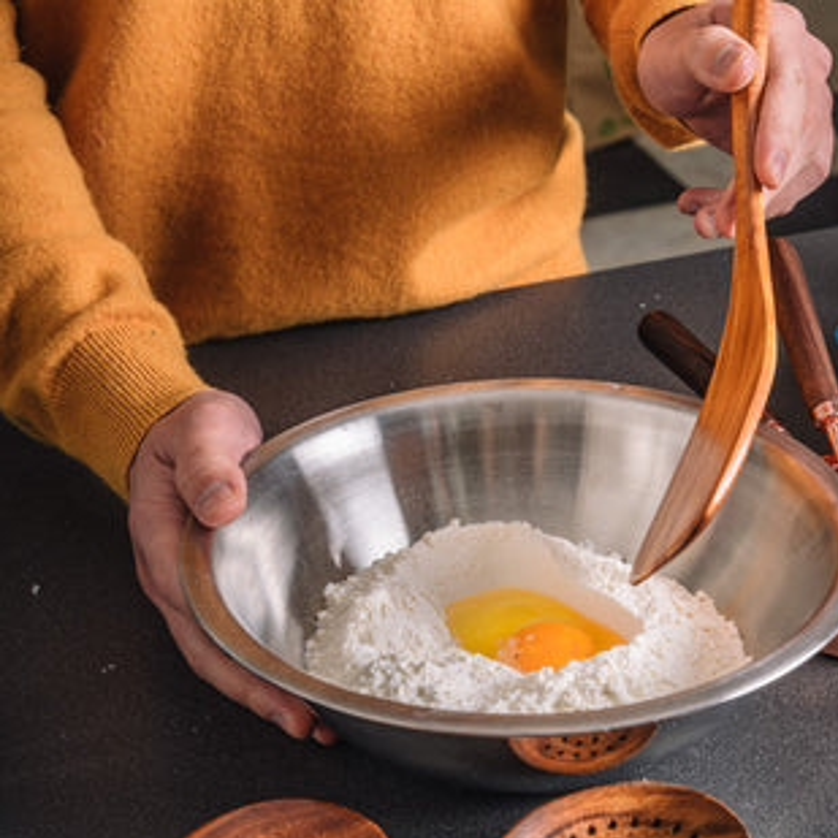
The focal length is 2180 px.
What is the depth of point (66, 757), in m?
0.893
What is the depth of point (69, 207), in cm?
104.0
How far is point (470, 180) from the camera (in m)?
1.220
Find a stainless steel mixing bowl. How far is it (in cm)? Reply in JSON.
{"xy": [551, 489], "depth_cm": 98.5}
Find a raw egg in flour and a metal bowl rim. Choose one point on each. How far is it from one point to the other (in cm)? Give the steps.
Raw egg in flour: at (527, 630), depth ≈ 90.8 cm
Metal bowl rim: at (527, 722), depth ≈ 77.9 cm
Difference in the image plane ≈ 3.4 cm
Depth difference = 90.8 − 77.9 = 12.9 cm
Distance = √(difference in the image plane² + depth difference²) = √(3.4² + 12.9²) = 13.3 cm
